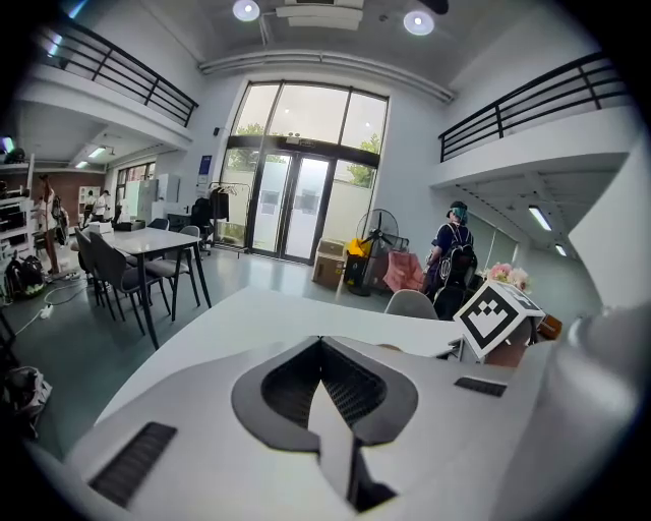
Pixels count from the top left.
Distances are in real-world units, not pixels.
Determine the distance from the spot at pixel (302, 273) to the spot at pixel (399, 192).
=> It comes to 263.6cm.
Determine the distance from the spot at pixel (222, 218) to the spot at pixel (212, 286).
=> It comes to 199.7cm.
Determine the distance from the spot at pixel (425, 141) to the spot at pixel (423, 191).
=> It comes to 122.7cm.
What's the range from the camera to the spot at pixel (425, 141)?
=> Roughly 257.4cm.
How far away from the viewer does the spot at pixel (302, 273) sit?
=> Looks like 307.8cm.
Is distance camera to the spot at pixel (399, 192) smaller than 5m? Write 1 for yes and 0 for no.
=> 1
